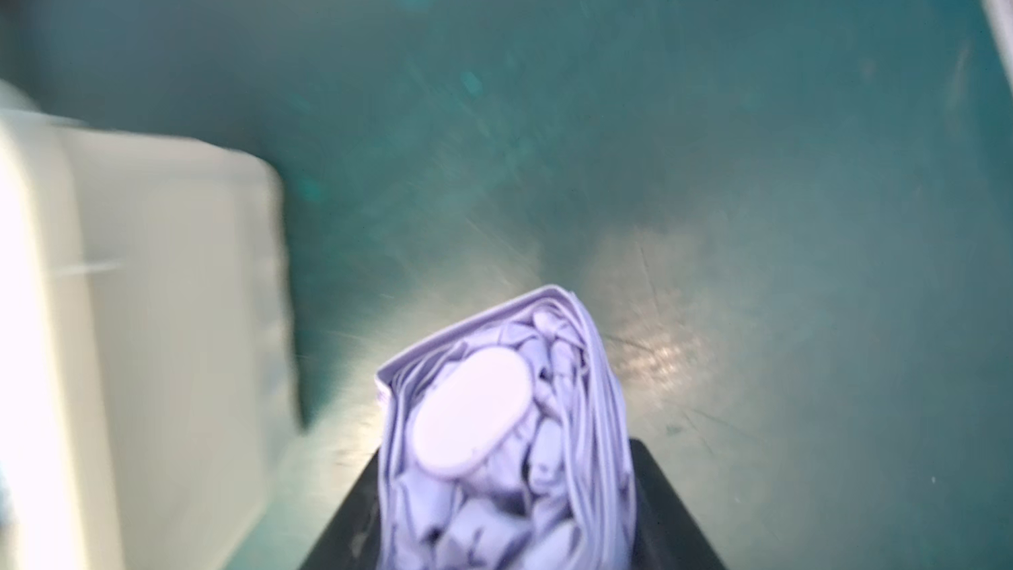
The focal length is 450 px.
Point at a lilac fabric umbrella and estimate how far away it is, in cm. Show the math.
Pixel: (503, 543)
Opposite edges: (379, 464), (631, 464)
Size in the image = 631 - 379 = 252 px
Physical size ≈ 4.1 cm
Depth = focal length · physical size / size in the image = 450 · 4.1 / 252 = 7.3 cm
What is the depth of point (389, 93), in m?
0.24
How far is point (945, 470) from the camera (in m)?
0.22
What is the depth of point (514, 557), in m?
0.07
